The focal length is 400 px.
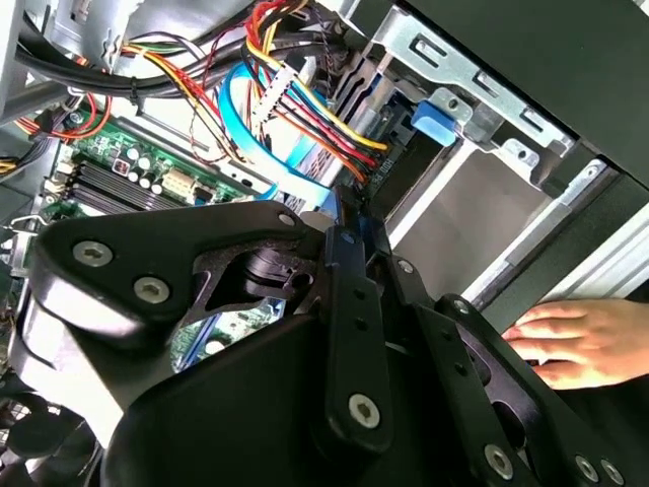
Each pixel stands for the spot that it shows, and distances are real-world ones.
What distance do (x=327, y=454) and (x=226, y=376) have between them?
0.020 meters

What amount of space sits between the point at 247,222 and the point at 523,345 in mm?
379

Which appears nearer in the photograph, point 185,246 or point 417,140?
point 185,246

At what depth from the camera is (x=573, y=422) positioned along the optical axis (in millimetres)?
91

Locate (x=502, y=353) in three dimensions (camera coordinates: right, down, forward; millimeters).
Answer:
(48, 30, 107)

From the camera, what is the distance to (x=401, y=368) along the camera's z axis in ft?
0.289

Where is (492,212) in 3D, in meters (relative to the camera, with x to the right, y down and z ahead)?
(0.092, -0.016, 0.218)

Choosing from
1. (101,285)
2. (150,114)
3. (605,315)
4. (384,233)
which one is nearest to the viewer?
(101,285)

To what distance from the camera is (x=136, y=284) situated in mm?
70

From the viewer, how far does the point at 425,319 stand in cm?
9.7

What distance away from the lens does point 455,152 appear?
0.159 m

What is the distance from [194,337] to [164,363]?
33.7cm

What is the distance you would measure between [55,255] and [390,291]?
0.268 ft

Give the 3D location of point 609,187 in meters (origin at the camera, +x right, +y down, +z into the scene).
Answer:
(0.107, -0.020, 0.148)

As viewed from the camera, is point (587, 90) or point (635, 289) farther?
point (635, 289)

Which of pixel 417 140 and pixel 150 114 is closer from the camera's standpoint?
pixel 417 140

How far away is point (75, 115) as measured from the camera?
0.900 feet

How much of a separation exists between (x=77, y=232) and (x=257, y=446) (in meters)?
0.050

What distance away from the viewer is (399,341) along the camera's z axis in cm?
10.1

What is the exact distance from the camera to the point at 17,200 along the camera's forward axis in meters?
0.306

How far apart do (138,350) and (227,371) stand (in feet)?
0.054

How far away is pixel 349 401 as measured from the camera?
65mm

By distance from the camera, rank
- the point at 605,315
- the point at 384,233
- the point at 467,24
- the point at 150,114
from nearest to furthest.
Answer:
the point at 467,24 → the point at 384,233 → the point at 150,114 → the point at 605,315
